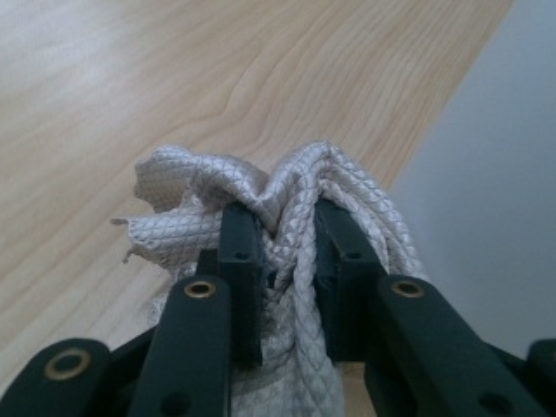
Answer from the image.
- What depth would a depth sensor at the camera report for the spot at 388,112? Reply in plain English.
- Approximately 21.2 cm.
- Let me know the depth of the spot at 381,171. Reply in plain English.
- I'd say 18.7 cm.
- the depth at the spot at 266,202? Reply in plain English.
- 9.3 cm.
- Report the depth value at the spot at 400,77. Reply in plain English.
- Around 23.1 cm.
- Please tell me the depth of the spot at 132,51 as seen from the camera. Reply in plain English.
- 20.8 cm.
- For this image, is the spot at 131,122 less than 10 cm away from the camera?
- No
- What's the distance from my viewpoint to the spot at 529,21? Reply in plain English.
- 29.2 cm from the camera.
